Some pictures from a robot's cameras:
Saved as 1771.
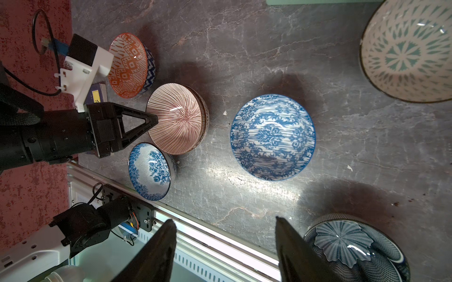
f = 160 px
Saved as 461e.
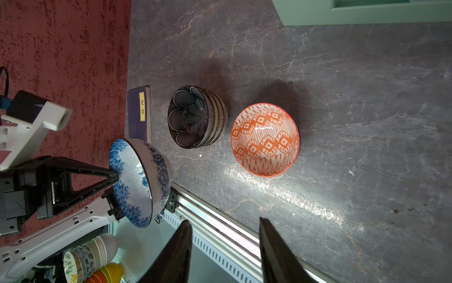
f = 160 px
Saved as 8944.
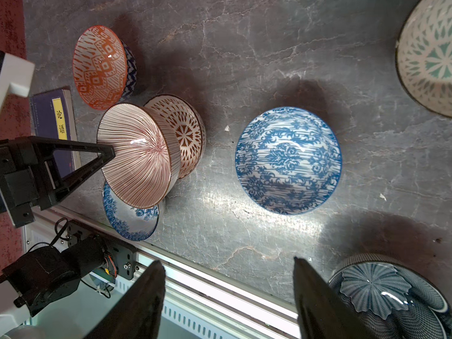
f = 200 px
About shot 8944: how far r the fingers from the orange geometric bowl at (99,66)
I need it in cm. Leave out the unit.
39.9
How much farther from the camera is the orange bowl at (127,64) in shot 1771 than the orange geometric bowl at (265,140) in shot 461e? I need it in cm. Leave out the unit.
4.8
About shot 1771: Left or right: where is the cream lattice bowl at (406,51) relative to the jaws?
right
